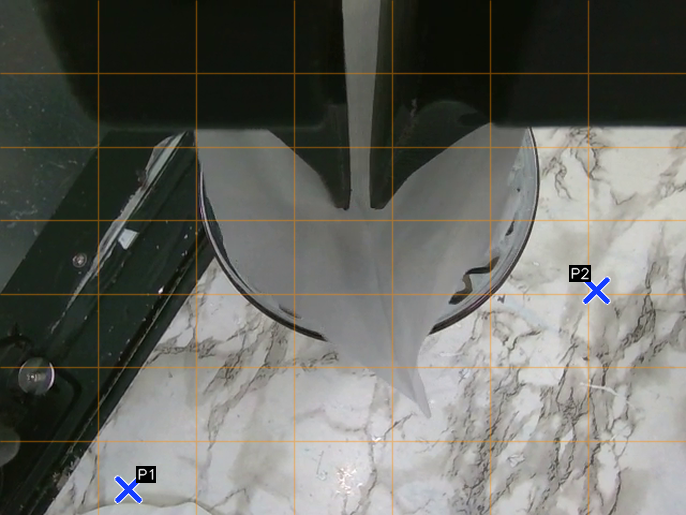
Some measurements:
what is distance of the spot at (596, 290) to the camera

around 12.4 in

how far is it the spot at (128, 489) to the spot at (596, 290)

around 15.2 in

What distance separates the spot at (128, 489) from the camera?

around 12.6 in

